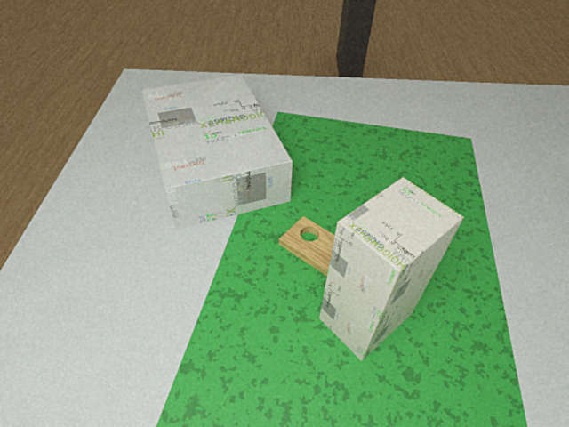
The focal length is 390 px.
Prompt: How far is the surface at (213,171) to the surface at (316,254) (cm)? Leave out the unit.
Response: 14.4

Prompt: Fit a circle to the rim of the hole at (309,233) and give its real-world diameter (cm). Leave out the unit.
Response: 2.2

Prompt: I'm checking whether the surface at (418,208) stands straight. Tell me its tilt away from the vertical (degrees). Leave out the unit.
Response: 90

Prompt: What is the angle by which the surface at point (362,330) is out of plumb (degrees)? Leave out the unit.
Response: 0

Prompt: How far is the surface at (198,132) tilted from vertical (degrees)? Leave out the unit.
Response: 90

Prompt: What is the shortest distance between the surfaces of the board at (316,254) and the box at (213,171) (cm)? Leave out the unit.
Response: 3.7

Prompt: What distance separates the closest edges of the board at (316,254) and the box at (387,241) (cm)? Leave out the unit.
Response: 2.6

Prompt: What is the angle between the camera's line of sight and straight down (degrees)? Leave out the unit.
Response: 43

